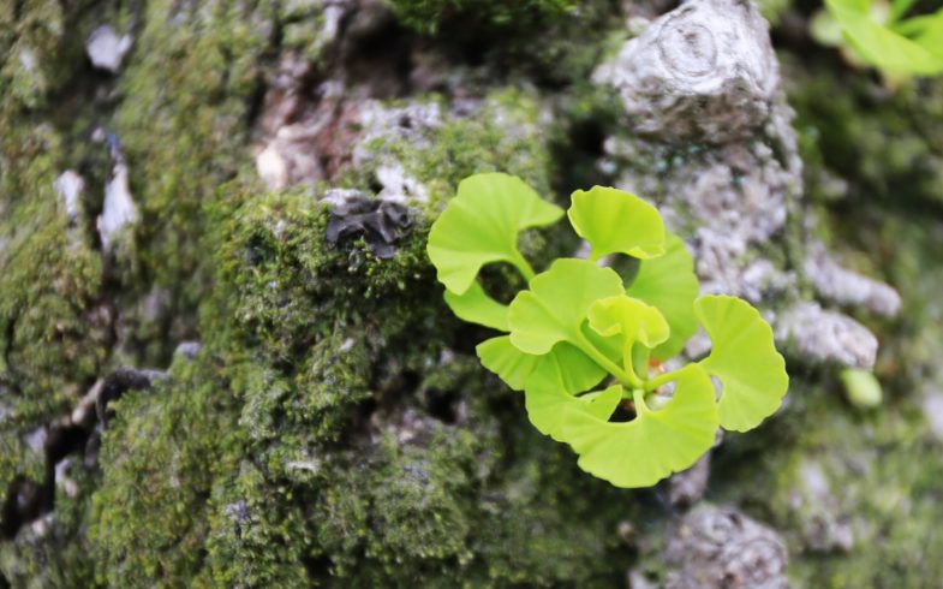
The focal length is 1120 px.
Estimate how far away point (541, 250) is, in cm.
27.6
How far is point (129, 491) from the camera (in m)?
0.261
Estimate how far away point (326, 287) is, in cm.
25.7
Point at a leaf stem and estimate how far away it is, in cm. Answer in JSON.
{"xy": [607, 363], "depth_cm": 24.5}
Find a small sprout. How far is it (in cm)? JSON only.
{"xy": [608, 329], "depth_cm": 23.4}
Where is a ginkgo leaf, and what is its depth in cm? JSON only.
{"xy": [646, 434], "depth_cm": 23.1}
